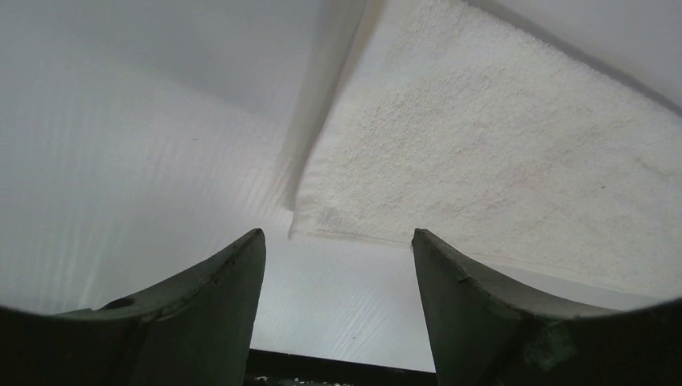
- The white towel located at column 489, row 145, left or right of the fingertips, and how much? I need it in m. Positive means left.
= -0.099
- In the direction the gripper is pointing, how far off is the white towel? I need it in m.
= 0.089
